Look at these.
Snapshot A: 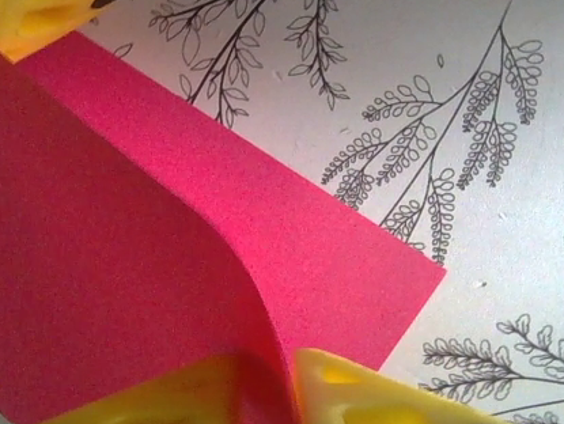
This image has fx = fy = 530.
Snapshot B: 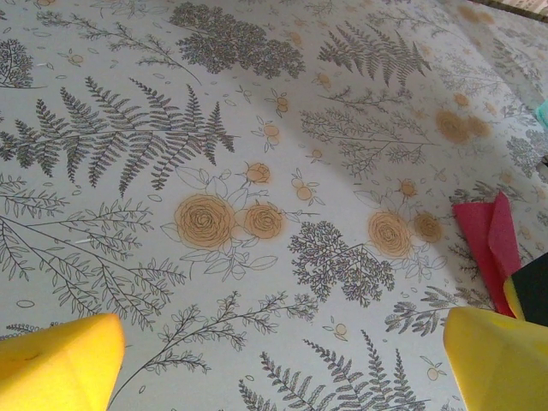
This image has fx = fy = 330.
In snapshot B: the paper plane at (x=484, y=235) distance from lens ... 294 mm.
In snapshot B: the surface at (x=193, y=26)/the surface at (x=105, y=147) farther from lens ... The surface at (x=193, y=26).
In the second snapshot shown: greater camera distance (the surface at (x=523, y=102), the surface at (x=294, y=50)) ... The surface at (x=523, y=102).
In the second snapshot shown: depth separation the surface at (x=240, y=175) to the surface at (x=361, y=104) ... 80 mm.
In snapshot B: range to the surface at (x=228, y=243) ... 224 mm.
